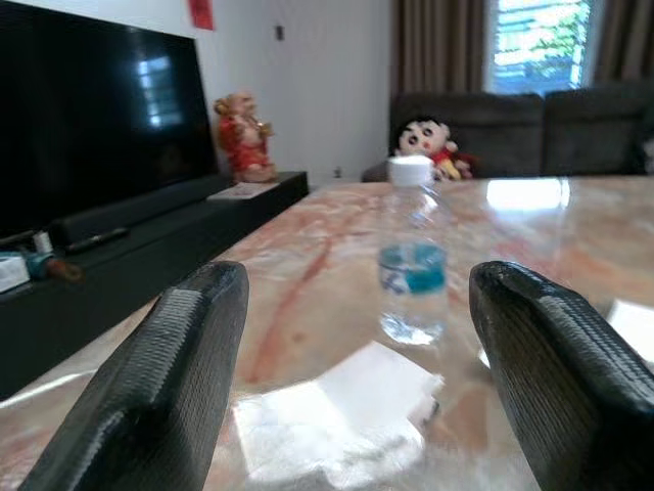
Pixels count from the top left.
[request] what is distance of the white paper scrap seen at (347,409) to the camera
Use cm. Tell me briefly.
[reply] It's 22.4 cm away.
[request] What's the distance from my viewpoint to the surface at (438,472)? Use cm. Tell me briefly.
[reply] About 20.2 cm.
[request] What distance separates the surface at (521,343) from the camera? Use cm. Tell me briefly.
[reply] About 7.5 cm.
